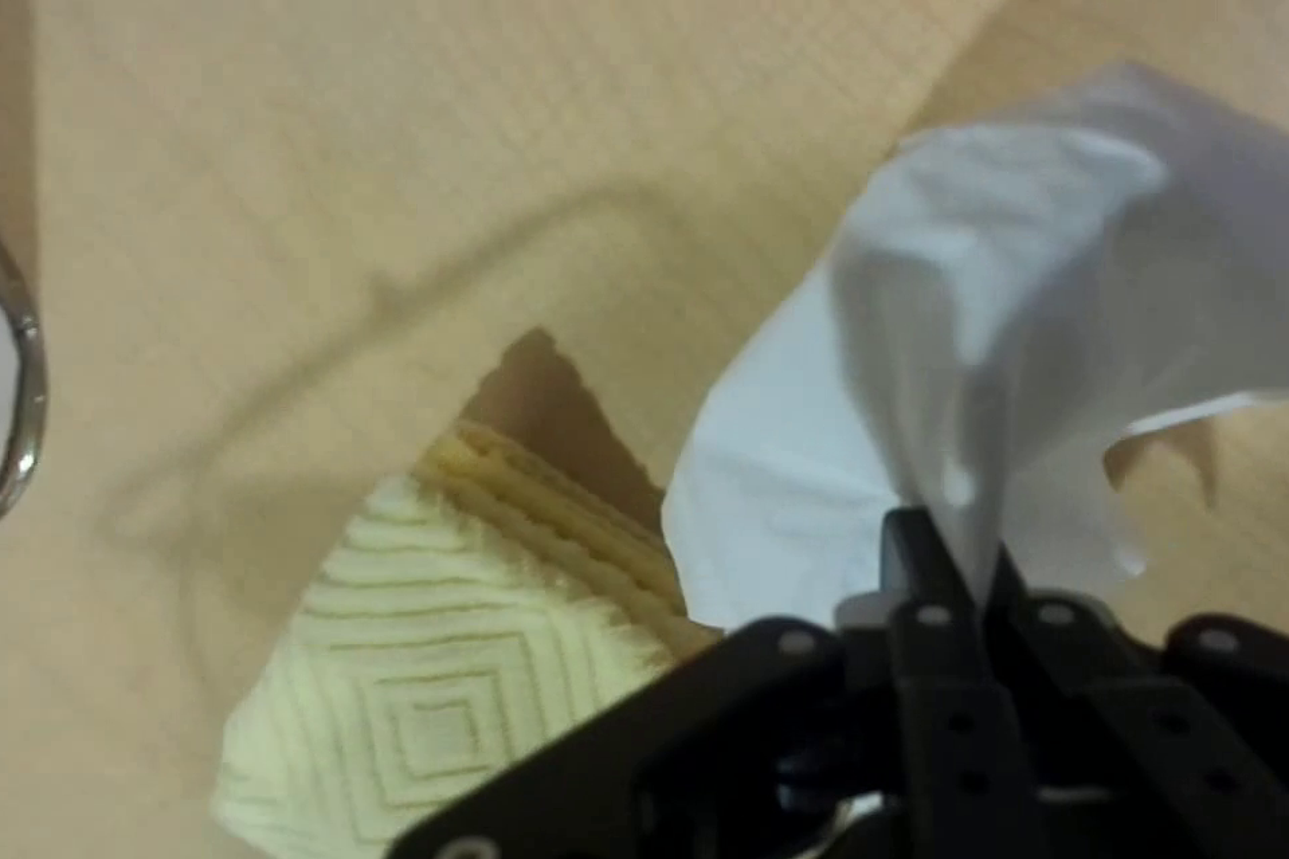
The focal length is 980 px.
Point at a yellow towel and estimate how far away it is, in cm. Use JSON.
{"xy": [488, 619], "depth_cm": 28.3}
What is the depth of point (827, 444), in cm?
17.5
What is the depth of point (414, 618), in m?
0.280
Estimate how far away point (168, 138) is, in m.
0.337
